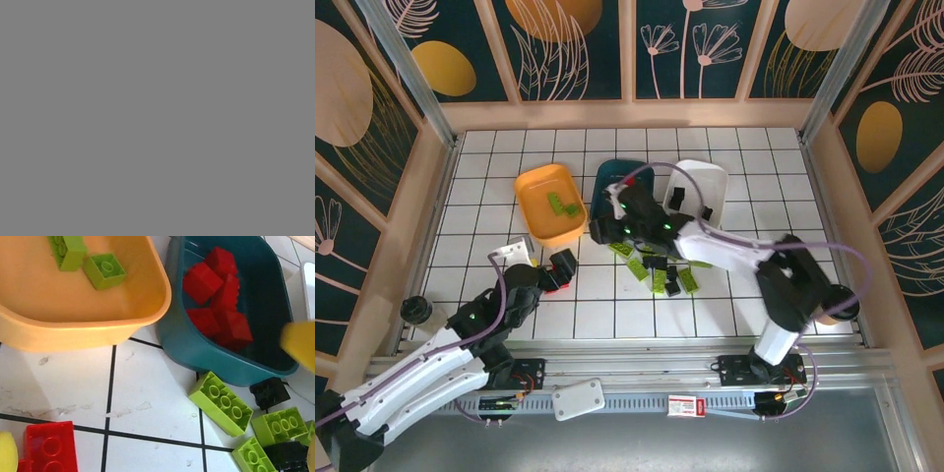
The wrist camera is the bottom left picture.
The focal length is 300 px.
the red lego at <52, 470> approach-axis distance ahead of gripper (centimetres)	6.7
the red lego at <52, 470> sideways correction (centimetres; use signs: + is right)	-7.1
